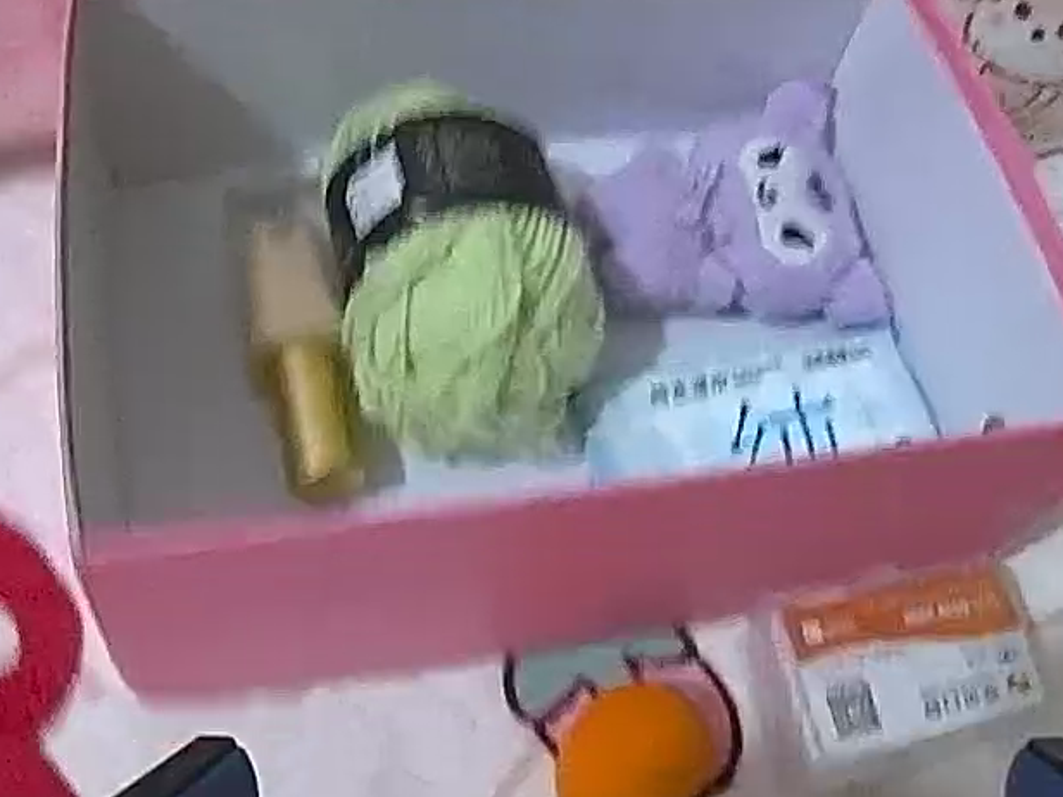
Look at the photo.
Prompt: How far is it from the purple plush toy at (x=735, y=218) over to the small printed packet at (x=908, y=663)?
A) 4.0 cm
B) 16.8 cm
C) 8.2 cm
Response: B) 16.8 cm

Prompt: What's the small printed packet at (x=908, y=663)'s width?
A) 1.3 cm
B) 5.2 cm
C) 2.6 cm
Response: B) 5.2 cm

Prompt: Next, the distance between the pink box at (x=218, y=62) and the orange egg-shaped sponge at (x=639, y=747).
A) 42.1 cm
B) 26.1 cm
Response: B) 26.1 cm

